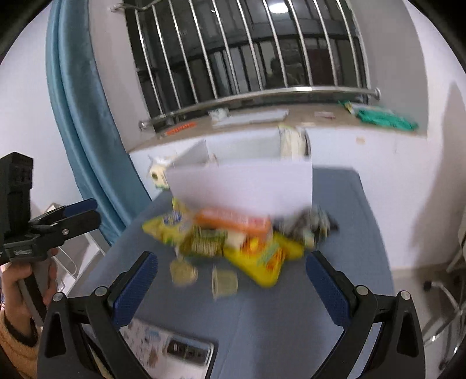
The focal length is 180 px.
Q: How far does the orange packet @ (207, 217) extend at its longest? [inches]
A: Roughly 5.1 in at its longest.
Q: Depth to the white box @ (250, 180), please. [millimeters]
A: Its depth is about 300 mm.
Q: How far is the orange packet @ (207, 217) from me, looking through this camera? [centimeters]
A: 30.1 cm or so.
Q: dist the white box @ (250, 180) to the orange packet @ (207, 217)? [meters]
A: Just about 0.095 m.
